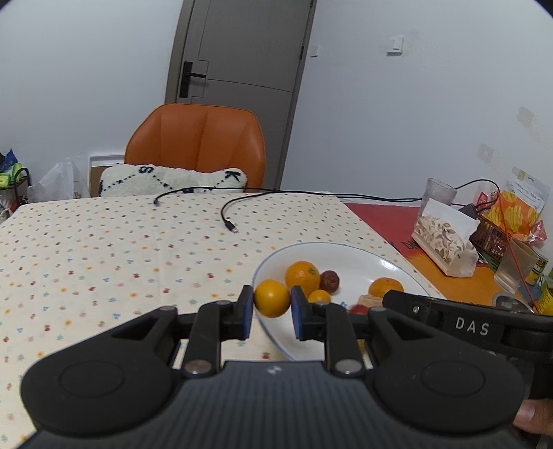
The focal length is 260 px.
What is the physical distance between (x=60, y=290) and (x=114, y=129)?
4.932ft

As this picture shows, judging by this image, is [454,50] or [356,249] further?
[454,50]

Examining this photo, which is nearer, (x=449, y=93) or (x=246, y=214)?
(x=246, y=214)

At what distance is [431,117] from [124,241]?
1026mm

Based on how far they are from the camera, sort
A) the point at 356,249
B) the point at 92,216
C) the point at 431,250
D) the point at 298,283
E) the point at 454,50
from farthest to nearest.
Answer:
the point at 454,50 → the point at 431,250 → the point at 92,216 → the point at 356,249 → the point at 298,283

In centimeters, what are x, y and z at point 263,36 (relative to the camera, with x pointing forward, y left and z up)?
(133.1, 7.1, 127.7)

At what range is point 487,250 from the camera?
1.715 ft

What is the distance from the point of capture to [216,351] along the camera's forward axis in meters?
0.069

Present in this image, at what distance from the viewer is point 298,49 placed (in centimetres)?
145.7

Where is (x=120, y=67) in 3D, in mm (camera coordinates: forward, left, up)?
(1109, 929, 991)

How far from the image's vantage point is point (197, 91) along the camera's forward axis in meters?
1.388

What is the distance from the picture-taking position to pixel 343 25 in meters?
1.105

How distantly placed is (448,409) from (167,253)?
0.325 m

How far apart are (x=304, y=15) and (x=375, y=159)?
124.0 cm

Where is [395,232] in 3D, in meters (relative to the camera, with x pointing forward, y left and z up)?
(0.505, -0.258, -0.003)

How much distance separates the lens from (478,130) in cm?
60.0

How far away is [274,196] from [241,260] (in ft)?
0.827

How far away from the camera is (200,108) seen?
813mm

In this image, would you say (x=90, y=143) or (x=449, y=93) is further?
(x=90, y=143)

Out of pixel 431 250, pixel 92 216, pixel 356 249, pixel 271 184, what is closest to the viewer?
pixel 356 249

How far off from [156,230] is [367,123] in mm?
1093

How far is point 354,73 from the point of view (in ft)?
3.656

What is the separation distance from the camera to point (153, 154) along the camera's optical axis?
76.4 cm
